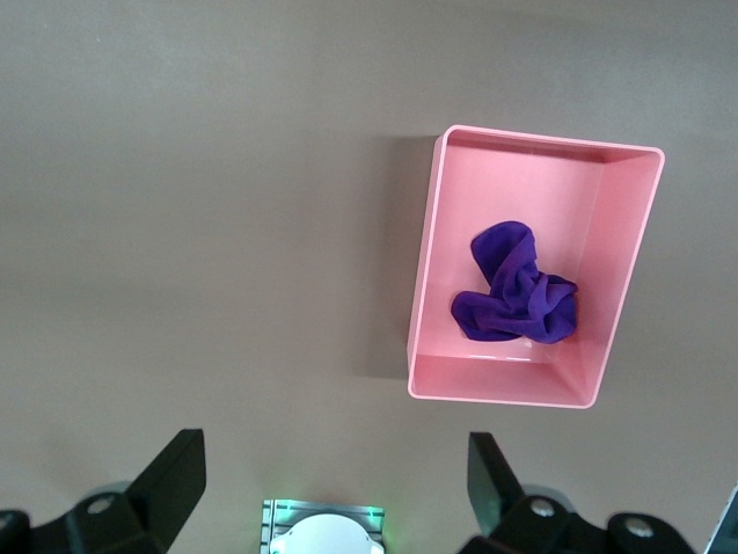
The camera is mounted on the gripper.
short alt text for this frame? Purple cloth in a pink bin
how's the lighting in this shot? Mostly soft and even, with a greenish glow at the bottom edge.
The point at x=294, y=365 is how far from the camera (meters)? 0.643 m
How far apart are the point at x=294, y=365 and the cloth at pixel x=516, y=303 in real space, point to point (meters)? 0.317 m
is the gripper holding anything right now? No, there's nothing between the black fingers.
depth from camera for the cloth at pixel x=516, y=303
Measure in meters. 0.544 m
How far from the camera would you say the point at x=645, y=447 is (meters)? 0.706 m
